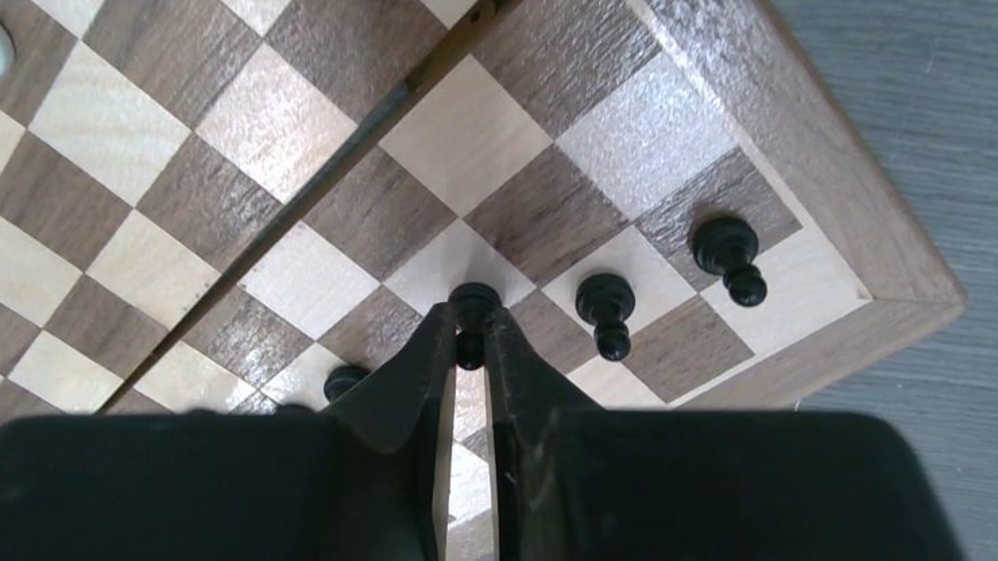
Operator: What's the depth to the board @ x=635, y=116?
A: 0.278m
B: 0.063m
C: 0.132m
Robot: C
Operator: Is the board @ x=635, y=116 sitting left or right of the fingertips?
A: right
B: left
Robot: A
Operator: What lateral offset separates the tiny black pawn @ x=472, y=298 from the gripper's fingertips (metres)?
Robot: right by 0.001m
